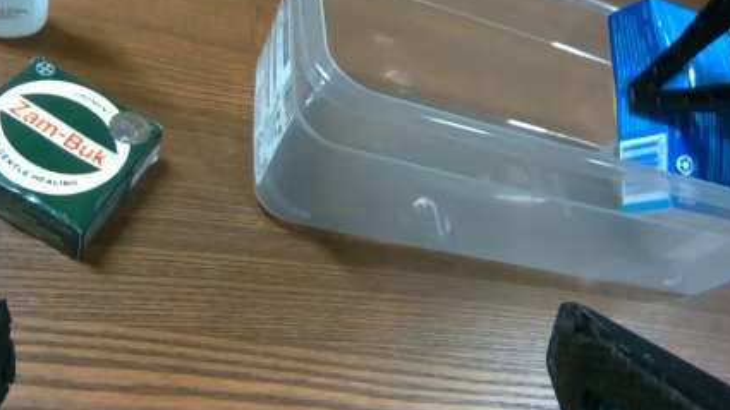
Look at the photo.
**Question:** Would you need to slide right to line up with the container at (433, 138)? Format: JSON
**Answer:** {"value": true}

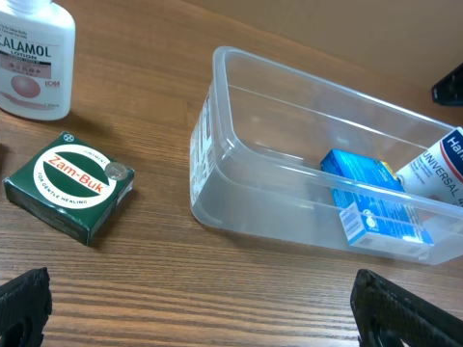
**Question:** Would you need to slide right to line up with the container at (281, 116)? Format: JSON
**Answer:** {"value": true}

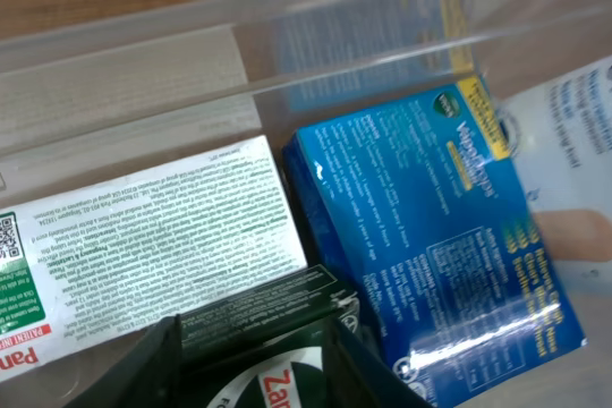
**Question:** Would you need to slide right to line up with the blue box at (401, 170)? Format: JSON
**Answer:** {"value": true}

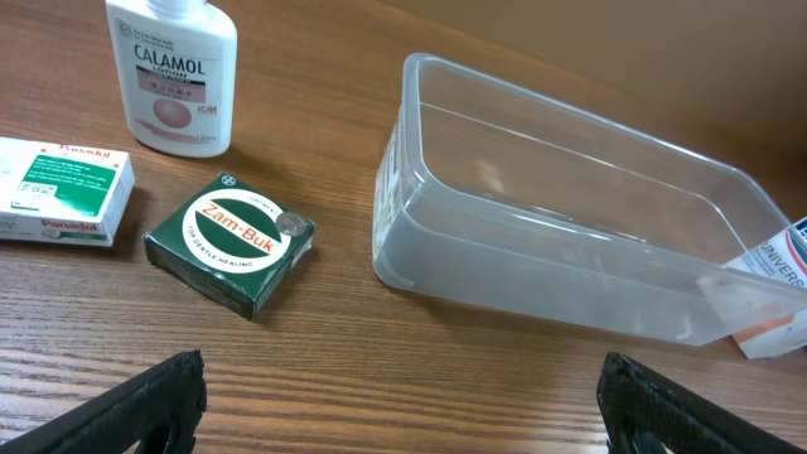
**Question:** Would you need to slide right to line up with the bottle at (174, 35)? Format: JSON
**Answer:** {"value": false}

